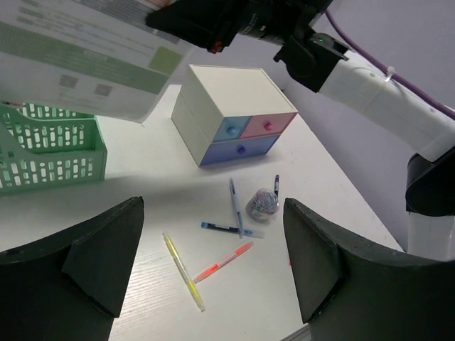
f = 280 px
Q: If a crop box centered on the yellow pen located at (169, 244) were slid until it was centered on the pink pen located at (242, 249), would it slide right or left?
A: Right.
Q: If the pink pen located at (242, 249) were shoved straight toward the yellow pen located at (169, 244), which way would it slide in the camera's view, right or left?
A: Left.
